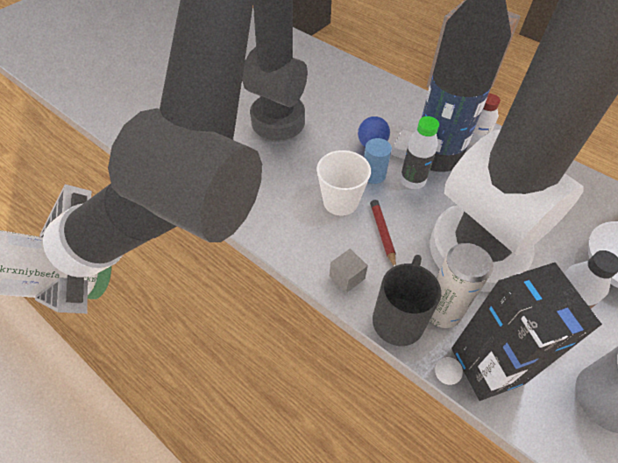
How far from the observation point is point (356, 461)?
3.808 ft

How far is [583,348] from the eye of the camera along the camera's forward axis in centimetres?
58.9

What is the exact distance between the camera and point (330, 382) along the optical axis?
1.28 meters

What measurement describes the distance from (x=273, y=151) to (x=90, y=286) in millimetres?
406

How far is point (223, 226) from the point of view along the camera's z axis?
1.110ft

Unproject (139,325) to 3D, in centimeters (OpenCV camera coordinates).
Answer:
(-52.1, 28.9, 138.7)

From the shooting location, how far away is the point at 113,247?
1.272 ft

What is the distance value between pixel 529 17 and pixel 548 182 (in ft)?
7.24

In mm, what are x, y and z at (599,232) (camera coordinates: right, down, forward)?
(432, 1, 665)

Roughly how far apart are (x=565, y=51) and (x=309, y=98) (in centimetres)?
56.2

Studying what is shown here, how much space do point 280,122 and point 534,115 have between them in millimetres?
454

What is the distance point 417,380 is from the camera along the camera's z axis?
577mm

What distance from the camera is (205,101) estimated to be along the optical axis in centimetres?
33.1

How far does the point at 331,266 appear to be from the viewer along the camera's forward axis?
628 millimetres

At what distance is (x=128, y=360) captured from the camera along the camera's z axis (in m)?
1.32

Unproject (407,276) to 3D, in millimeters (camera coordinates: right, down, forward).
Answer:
(127, 58, 578)

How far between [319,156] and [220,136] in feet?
1.59
